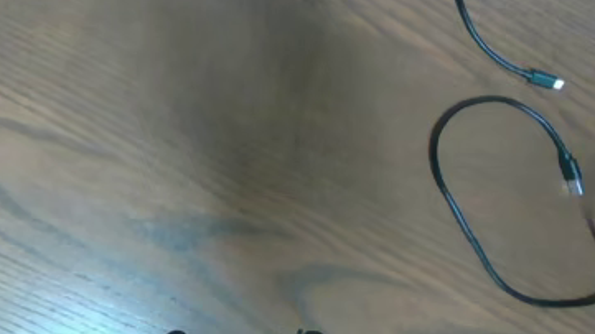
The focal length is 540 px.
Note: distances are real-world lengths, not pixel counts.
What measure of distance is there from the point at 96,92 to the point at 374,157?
0.720 ft

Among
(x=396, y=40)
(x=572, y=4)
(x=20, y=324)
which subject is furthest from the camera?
(x=572, y=4)

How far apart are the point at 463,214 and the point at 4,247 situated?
0.347 meters

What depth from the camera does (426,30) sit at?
1.521 feet

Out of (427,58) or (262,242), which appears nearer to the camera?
(262,242)

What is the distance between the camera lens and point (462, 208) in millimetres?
441

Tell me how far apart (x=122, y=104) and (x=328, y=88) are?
161 millimetres

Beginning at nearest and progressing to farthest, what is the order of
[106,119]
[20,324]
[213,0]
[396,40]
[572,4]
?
1. [20,324]
2. [106,119]
3. [213,0]
4. [396,40]
5. [572,4]

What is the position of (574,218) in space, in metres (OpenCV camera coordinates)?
(0.227, 0.042, 0.464)

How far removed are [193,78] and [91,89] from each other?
7.7 cm

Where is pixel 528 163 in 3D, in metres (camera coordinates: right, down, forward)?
(0.190, -0.003, 0.463)

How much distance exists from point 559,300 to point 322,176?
8.49 inches

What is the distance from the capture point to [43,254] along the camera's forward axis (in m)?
0.358

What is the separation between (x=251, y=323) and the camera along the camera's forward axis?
38.4 cm

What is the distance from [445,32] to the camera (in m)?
0.468

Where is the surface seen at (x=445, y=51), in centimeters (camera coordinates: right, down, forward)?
(12.3, -9.7, 46.4)

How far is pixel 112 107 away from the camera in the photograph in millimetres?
388

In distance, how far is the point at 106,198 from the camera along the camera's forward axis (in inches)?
14.76

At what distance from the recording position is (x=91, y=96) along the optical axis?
1.264ft

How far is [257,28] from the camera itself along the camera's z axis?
1.402 ft

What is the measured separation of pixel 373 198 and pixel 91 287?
220 millimetres

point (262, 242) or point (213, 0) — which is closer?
point (262, 242)

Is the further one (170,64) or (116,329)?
(170,64)
